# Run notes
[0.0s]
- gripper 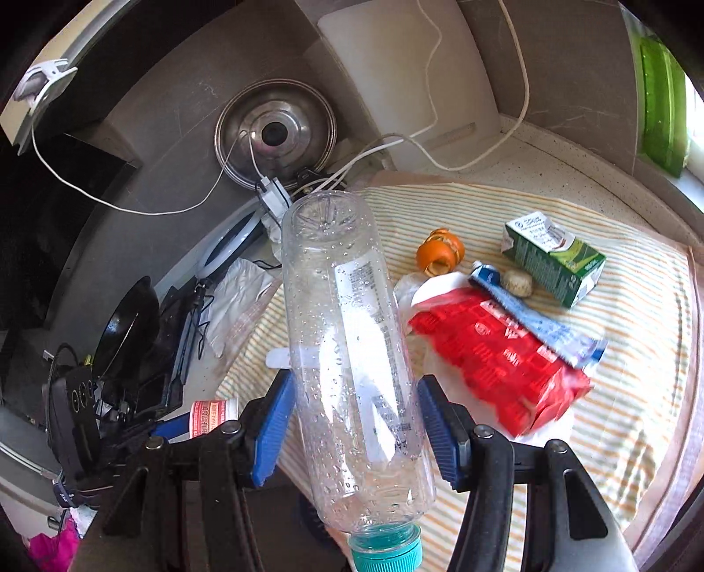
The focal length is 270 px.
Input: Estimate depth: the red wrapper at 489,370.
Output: Around 162 millimeters.
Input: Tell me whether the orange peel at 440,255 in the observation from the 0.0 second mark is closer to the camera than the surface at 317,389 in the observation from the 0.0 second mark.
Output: Nope
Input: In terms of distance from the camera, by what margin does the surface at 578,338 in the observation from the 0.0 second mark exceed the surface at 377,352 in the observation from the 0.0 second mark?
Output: By about 76 millimeters.
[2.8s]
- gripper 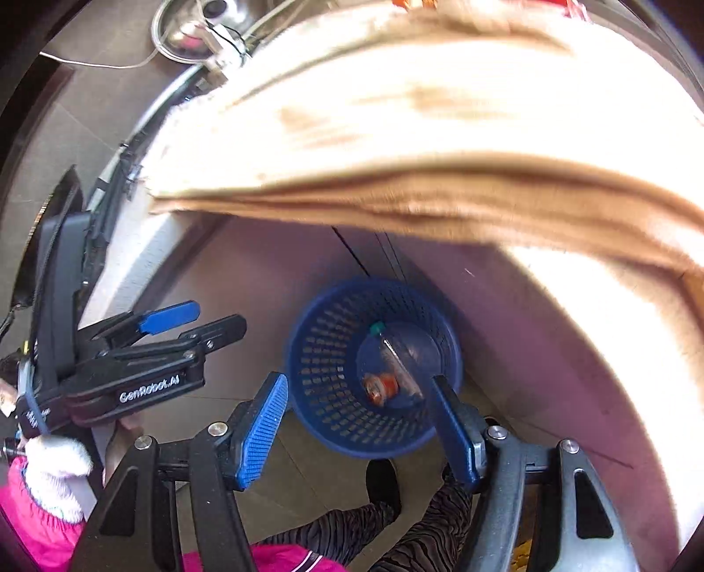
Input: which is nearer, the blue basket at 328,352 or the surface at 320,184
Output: The nearer one is the surface at 320,184.
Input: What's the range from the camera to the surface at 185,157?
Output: Close to 196 millimeters.
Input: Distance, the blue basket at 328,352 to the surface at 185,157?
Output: It comes to 359 millimeters.
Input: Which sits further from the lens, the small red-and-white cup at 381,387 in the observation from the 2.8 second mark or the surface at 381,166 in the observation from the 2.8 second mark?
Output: Farther: the small red-and-white cup at 381,387 in the observation from the 2.8 second mark
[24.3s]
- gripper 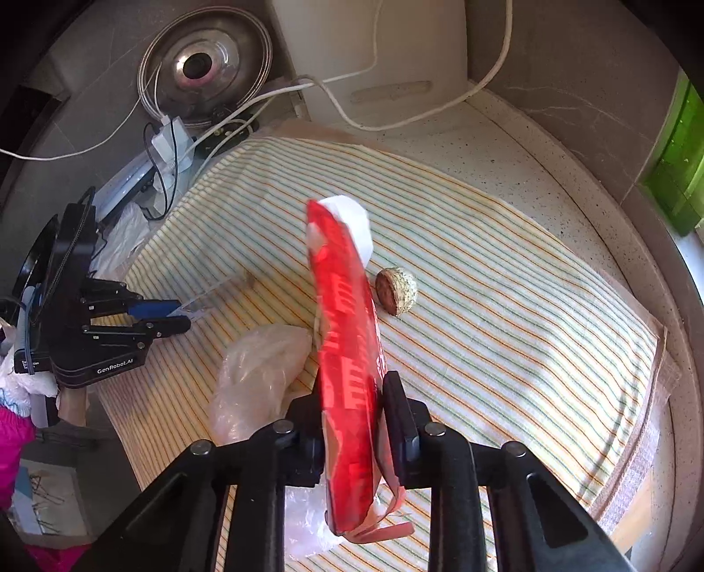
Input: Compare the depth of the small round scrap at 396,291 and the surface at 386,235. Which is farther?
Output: The surface at 386,235 sits farther back.
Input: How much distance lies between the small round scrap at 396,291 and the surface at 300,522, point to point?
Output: 168 millimeters or so.
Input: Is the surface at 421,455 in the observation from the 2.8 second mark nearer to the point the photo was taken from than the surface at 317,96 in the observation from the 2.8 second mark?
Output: Nope
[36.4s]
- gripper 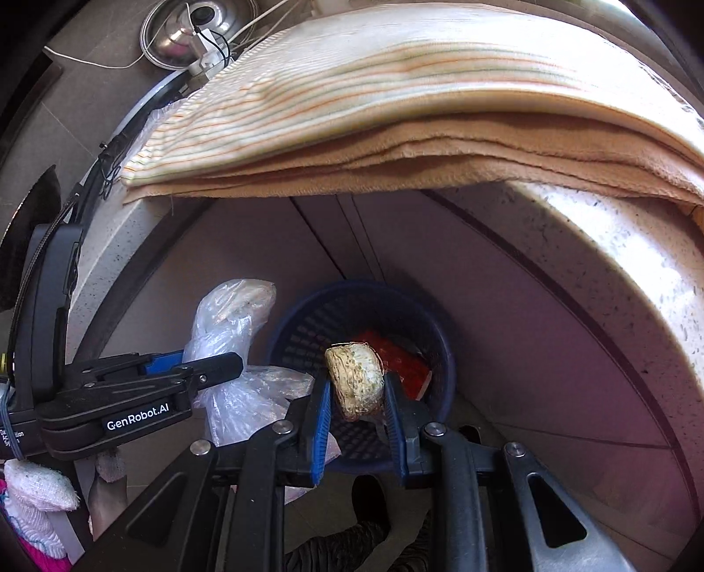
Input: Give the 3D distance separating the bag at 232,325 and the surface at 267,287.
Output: ~36 millimeters
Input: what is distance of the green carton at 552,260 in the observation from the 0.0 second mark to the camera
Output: About 191 millimeters from the camera.
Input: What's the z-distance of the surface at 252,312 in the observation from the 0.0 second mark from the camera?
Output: Estimated at 420 millimeters.
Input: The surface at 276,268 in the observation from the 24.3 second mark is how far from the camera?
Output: About 224 millimeters from the camera.
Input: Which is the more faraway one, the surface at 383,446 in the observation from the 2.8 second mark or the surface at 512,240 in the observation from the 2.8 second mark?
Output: The surface at 383,446 in the observation from the 2.8 second mark is further.
